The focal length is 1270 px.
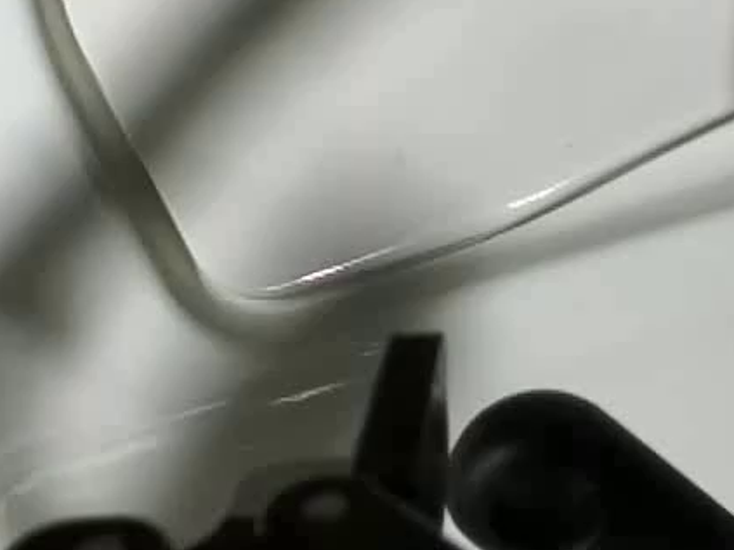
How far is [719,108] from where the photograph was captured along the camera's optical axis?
324 millimetres

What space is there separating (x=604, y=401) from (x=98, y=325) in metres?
0.143

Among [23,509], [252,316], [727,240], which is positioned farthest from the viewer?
[23,509]

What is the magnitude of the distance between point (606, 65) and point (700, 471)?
11.5cm

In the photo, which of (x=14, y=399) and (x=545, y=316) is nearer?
(x=545, y=316)

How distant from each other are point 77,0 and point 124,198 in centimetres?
5.5

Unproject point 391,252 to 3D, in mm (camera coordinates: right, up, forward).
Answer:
(7, 6, 352)

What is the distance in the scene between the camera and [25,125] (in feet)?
1.202

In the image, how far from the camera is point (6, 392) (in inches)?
15.03

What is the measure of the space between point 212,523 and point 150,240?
0.283 feet

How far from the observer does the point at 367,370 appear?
1.179 feet

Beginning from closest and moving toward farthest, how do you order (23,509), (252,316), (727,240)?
(727,240)
(252,316)
(23,509)

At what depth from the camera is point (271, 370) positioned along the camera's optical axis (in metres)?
0.362

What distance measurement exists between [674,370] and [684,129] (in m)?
0.066

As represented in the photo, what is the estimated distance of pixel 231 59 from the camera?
0.352 m

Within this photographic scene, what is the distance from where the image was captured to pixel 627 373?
34.3 cm

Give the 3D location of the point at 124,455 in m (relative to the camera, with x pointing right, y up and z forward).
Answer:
(-0.067, -0.051, 0.378)

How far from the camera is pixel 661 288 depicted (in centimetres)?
33.6

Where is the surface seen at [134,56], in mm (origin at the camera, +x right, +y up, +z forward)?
(-62, 60, 357)

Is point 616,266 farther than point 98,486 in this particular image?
No

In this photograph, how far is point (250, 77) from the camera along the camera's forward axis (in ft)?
1.152

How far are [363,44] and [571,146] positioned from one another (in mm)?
62
